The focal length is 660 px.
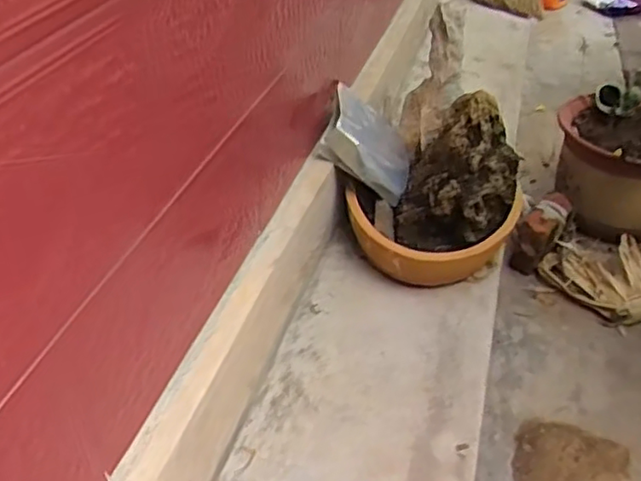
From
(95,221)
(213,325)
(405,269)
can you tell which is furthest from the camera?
(405,269)

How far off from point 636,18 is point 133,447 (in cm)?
235.6

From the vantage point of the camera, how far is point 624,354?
112.0cm

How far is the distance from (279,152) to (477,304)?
387mm

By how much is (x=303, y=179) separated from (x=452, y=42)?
1.074 ft

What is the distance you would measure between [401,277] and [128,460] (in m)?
0.529

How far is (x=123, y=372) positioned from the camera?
1.913 feet

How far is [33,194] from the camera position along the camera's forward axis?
0.426 m

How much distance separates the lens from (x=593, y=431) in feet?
3.302

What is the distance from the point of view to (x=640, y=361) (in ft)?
3.653

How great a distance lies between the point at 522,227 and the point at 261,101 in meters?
0.643

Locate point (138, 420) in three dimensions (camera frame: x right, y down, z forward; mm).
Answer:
(-176, 174, 635)

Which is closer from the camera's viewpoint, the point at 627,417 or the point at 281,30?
the point at 281,30

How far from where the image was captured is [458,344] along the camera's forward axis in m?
0.959

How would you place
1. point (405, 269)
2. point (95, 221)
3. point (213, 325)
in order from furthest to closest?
point (405, 269)
point (213, 325)
point (95, 221)

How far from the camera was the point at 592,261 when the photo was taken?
126.8cm

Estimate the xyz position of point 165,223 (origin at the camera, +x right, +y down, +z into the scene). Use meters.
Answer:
(-0.149, -0.017, 0.631)

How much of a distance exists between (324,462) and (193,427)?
0.630ft

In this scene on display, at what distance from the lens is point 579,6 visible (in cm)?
240.0

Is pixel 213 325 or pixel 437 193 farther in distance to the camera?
pixel 437 193

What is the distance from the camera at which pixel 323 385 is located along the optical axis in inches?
35.53

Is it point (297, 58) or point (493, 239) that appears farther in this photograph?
point (493, 239)

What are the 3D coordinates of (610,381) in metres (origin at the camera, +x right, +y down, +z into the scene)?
(0.477, 0.232, 1.080)
